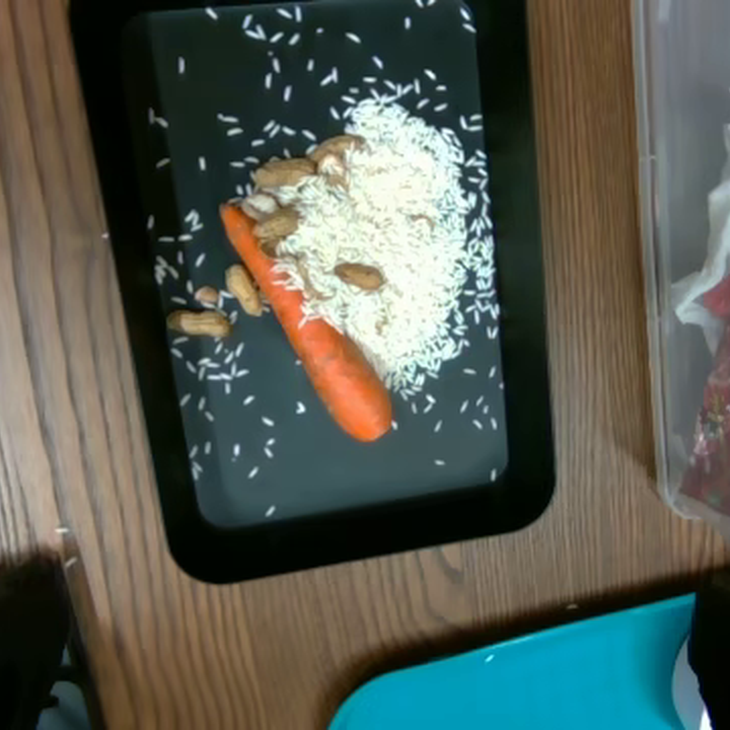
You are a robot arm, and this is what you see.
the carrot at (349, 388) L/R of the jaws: Left
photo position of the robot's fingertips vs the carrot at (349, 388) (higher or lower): Lower
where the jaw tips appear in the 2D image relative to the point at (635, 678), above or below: Above
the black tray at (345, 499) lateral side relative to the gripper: Left
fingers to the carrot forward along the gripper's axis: 204 mm
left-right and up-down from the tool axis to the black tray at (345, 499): Left: 19 mm / down: 142 mm
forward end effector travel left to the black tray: 209 mm
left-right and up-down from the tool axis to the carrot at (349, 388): Left: 15 mm / down: 74 mm
